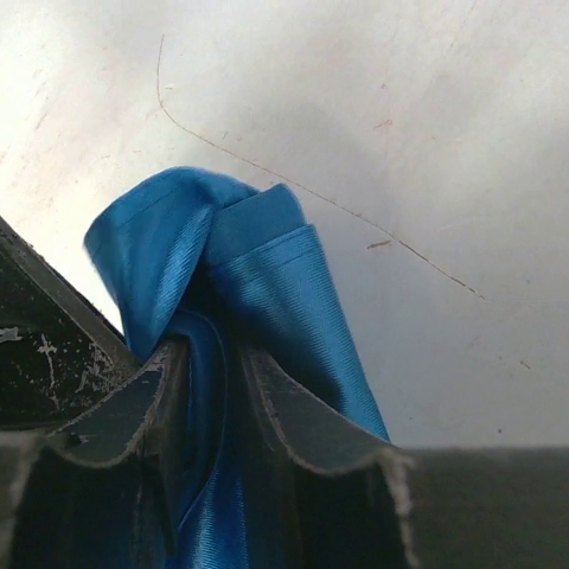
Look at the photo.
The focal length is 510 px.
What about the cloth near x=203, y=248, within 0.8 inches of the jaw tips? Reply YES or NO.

NO.

